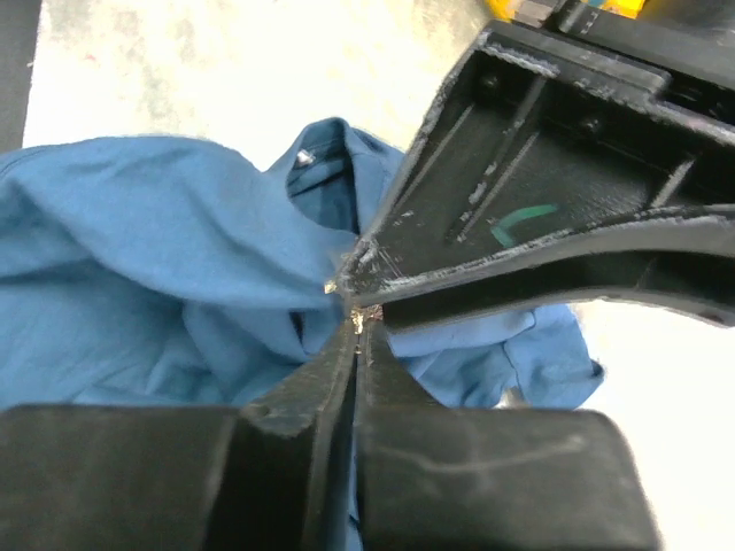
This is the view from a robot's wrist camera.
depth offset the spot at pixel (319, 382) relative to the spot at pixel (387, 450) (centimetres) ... 5.8
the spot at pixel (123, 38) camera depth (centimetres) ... 29.8
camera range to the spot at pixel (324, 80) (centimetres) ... 35.8
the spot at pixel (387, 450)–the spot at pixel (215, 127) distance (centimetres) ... 32.8
